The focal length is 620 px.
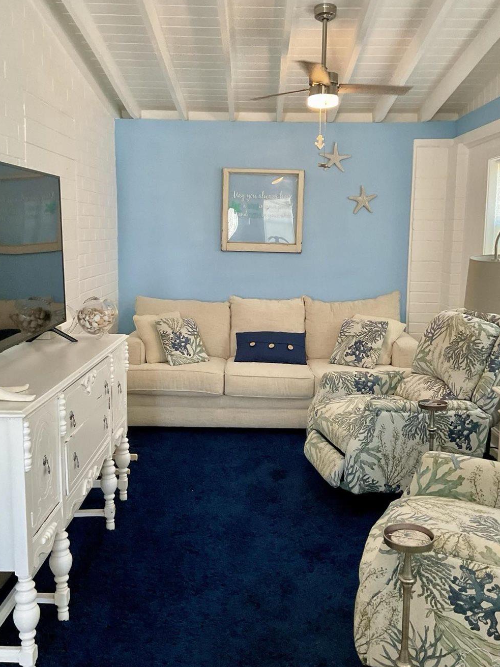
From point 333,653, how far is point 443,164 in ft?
14.0

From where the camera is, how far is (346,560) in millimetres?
2809

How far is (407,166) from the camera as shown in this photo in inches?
211

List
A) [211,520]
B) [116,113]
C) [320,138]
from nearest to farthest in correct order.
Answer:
1. [211,520]
2. [320,138]
3. [116,113]

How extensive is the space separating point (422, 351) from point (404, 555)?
7.28 ft

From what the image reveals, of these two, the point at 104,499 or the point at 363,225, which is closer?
the point at 104,499

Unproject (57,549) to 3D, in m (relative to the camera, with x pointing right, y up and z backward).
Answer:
(-0.71, -0.80, -2.32)

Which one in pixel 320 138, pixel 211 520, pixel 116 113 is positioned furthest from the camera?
pixel 116 113

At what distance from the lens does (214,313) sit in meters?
5.19

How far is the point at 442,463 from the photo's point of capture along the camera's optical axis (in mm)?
2381

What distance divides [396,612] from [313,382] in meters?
2.67

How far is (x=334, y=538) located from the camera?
3.02 metres

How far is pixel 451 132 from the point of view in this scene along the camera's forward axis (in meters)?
5.30

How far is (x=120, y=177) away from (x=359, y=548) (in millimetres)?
3763

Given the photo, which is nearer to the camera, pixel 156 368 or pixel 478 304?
pixel 478 304

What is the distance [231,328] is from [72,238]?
160 centimetres

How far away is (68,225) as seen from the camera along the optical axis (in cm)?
402

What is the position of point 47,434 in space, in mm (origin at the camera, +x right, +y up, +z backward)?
(-680, -338, -2091)

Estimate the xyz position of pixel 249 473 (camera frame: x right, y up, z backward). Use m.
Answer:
(0.00, -0.86, -3.81)

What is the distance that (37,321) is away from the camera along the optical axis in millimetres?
2765

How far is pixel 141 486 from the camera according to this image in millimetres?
3598

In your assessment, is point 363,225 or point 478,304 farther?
point 363,225

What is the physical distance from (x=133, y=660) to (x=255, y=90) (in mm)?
4140
